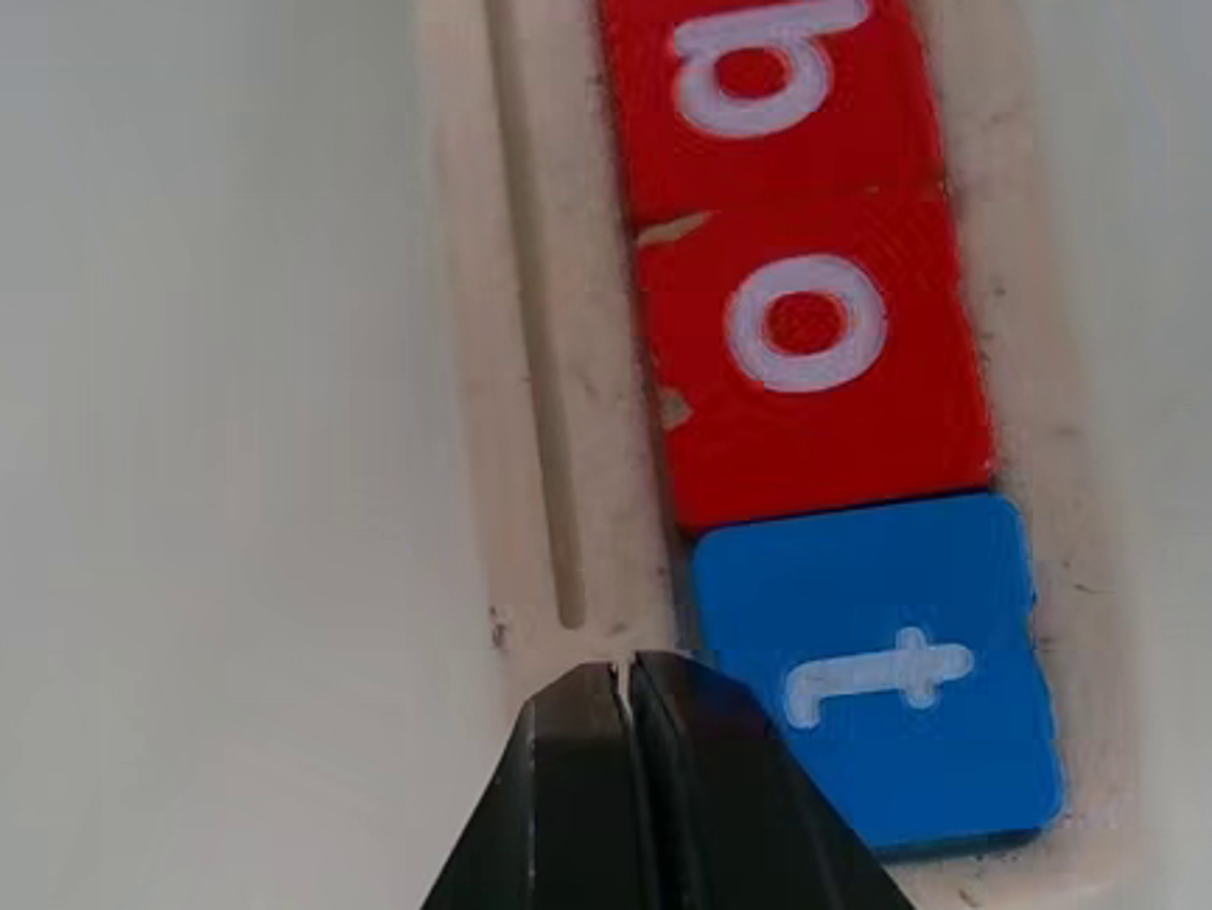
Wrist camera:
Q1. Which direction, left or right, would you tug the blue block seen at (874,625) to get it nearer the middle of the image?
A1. left

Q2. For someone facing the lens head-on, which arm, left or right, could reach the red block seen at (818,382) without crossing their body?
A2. left

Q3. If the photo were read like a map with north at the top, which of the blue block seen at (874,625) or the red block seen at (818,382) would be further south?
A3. the blue block

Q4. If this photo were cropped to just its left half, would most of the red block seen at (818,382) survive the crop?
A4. no

